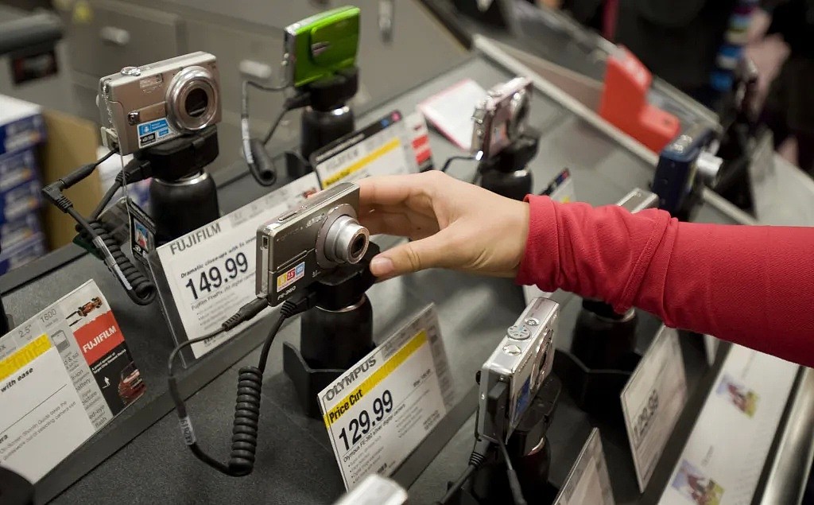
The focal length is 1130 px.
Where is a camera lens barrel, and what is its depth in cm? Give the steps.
Pixel: (192, 99)
Edges: (188, 130), (197, 66)
Apparent size = √((197 − 188)² + (130 − 66)²) = 65 px
True size ≈ 4.8 cm
Distance = focal length × true size / apparent size = 1130 × 4.8 / 65 = 83.4 cm
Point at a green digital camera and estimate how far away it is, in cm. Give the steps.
Pixel: (321, 44)
Edges: (287, 75), (358, 13)
Apparent size = √((358 − 287)² + (75 − 13)²) = 94 px
True size ≈ 8.2 cm
Distance = focal length × true size / apparent size = 1130 × 8.2 / 94 = 98.6 cm
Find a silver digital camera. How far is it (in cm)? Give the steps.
Pixel: (517, 370)
Edges: (486, 438), (548, 300)
Apparent size = √((548 − 486)² + (438 − 300)²) = 151 px
True size ≈ 9.5 cm
Distance = focal length × true size / apparent size = 1130 × 9.5 / 151 = 71.1 cm
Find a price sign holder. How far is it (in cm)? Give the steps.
Pixel: (216, 269)
Edges: (171, 331), (308, 174)
Apparent size = √((308 − 171)² + (331 − 174)²) = 208 px
True size ≈ 15.4 cm
Distance = focal length × true size / apparent size = 1130 × 15.4 / 208 = 83.7 cm
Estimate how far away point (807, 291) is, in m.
0.79
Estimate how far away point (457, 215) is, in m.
0.82
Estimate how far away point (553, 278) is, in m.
0.84
